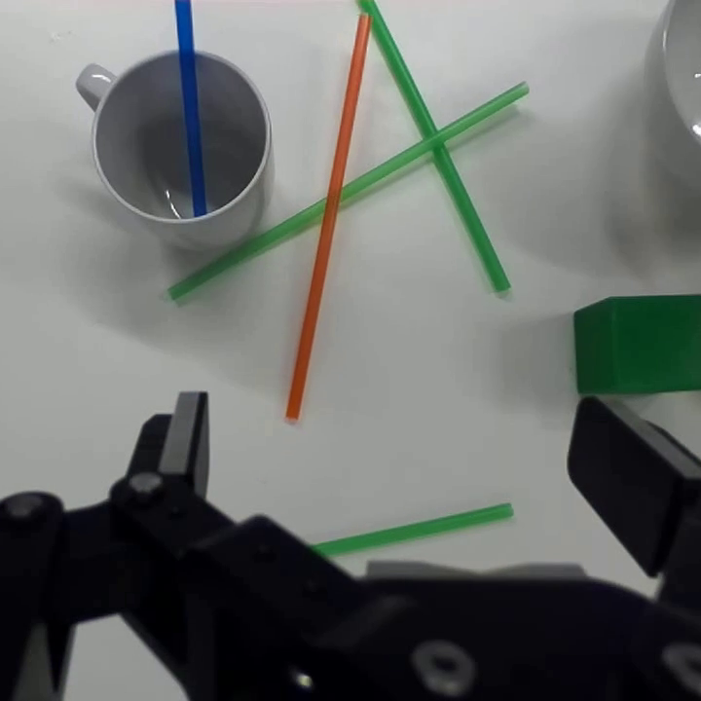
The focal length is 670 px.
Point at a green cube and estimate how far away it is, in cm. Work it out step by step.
Location: (645, 344)
Edges: (640, 296), (644, 394)
Apparent span = √((644 − 640)² + (394 − 296)²) = 98 px
Physical span ≈ 5.1 cm
Distance = focal length × physical span ÷ apparent span = 670 × 5.1 ÷ 98 = 34.9 cm
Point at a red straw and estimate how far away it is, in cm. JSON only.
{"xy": [322, 253], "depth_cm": 41.7}
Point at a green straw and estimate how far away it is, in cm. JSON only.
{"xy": [391, 167], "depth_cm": 41.5}
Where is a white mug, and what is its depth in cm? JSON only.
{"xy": [226, 230], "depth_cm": 36.6}
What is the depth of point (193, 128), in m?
0.362
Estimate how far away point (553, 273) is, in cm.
40.2
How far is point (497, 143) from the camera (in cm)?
41.3
